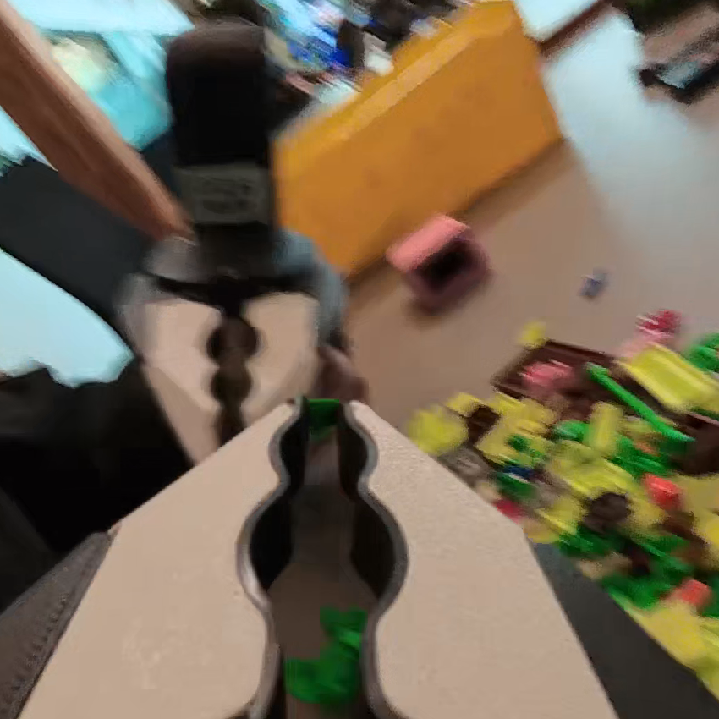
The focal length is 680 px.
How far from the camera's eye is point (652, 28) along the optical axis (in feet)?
2.120

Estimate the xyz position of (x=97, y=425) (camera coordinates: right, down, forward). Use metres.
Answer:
(-0.175, 0.050, 0.439)

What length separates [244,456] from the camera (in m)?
0.110

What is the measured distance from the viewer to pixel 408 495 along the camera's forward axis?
10.2 cm

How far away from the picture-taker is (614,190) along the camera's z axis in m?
0.427

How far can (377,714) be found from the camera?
0.066m

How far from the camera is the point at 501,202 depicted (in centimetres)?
53.0

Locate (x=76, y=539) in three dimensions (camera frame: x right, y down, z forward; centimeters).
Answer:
(-20.1, 13.3, 45.4)

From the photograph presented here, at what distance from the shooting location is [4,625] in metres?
0.074

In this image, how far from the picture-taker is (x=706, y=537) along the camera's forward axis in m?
0.181

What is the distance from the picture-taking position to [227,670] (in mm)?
69
